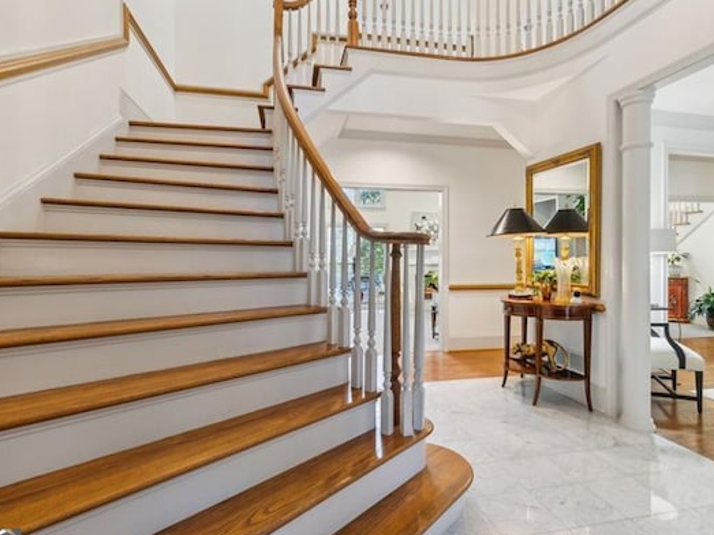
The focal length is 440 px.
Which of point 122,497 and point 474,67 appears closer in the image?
point 122,497

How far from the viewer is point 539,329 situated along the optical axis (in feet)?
10.9

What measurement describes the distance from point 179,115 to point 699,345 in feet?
22.5

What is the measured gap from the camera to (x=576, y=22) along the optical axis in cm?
333

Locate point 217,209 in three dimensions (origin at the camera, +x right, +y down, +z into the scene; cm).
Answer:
(-78, -33, 248)

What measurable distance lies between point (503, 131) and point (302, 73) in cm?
192

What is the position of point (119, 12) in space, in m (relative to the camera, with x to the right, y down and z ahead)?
(-1.68, -1.80, 3.15)

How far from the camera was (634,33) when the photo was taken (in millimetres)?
2769

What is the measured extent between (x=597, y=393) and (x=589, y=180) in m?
1.58

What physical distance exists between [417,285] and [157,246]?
1.24m

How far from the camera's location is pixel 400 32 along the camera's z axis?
12.6 ft

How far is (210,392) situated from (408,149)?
14.3 feet

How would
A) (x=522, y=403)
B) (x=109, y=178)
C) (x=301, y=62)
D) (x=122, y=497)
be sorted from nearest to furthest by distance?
(x=122, y=497)
(x=109, y=178)
(x=522, y=403)
(x=301, y=62)

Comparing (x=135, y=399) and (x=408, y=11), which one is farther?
(x=408, y=11)

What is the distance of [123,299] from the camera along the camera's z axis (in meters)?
1.78

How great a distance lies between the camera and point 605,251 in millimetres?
3066

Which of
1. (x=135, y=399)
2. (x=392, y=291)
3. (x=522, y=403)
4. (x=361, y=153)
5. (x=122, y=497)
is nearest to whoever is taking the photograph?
(x=122, y=497)

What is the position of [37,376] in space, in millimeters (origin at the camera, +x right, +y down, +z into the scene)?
(-974, 331, 1373)

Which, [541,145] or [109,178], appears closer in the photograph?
[109,178]

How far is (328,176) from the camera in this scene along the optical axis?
2.08 metres

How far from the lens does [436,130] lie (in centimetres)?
508

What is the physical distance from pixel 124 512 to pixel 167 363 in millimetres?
577

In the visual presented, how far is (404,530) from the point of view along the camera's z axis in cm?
155
